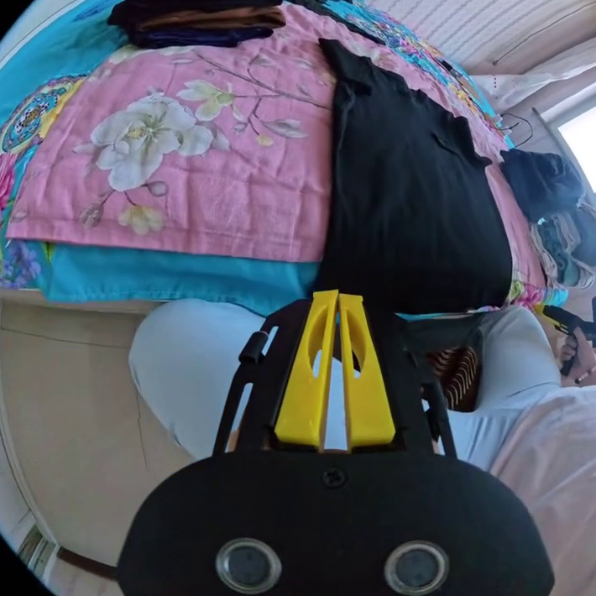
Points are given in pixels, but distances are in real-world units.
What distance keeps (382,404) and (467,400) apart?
16.77 inches

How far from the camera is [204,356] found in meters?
0.217

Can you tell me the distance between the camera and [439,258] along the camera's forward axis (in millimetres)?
326

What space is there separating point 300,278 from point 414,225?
0.614ft

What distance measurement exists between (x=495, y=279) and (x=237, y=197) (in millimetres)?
533

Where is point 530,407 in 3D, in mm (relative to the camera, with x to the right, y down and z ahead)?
(343, 176, 219)

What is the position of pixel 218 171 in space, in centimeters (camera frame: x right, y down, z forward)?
(-8.6, -12.6, 21.9)

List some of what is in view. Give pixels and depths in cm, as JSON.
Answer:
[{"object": "quilt", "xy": [189, 191], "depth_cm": 20.9}, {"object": "shirt", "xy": [407, 208], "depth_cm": 30.5}]

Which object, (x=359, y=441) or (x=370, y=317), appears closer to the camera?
(x=359, y=441)

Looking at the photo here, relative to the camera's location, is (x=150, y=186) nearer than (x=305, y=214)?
Yes

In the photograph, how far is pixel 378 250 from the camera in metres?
0.284

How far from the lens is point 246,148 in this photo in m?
0.231

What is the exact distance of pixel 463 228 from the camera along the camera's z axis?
0.357 meters

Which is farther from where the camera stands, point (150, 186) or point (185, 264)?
point (185, 264)

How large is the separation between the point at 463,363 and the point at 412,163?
0.397 meters

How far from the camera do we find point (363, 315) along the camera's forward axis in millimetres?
101

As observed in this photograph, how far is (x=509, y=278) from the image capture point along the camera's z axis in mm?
421

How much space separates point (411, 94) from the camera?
436 millimetres
